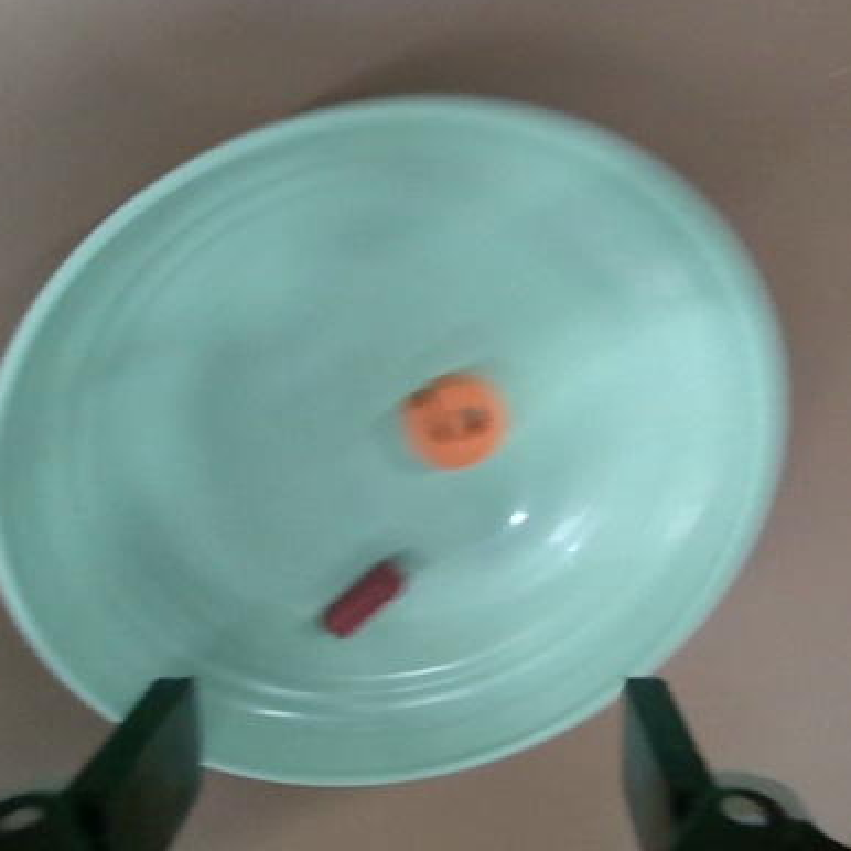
### How far is the green plate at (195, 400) from my fingertips?
roughly 9.2 cm

